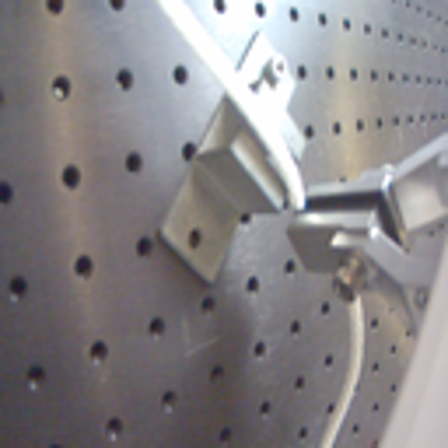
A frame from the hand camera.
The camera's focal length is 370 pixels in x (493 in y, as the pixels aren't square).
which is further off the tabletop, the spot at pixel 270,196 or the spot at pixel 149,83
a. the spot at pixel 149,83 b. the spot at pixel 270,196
b. the spot at pixel 270,196
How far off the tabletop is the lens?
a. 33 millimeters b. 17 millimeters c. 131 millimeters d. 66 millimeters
c. 131 millimeters
